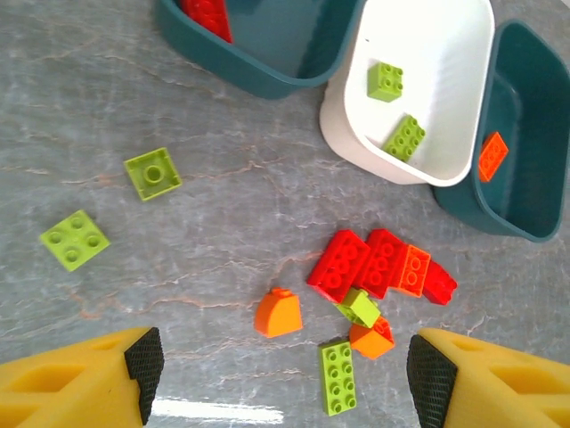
Find an orange curved brick and give the pixel.
(278, 312)
